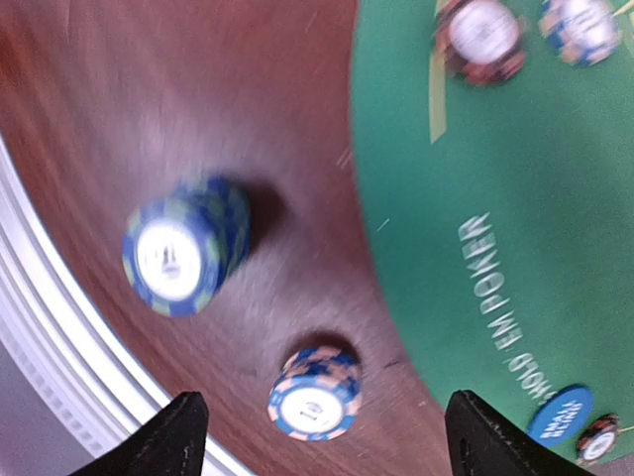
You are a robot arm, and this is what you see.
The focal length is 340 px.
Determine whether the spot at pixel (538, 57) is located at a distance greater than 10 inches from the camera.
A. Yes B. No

B. No

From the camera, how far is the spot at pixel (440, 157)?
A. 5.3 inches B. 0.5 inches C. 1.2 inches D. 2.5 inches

A. 5.3 inches

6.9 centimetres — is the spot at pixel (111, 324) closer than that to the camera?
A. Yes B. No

B. No

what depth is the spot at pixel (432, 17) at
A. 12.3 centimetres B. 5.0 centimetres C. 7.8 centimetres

A. 12.3 centimetres

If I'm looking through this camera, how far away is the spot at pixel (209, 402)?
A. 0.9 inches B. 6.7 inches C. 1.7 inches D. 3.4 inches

B. 6.7 inches

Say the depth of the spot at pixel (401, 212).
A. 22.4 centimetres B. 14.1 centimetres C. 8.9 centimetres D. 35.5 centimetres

B. 14.1 centimetres

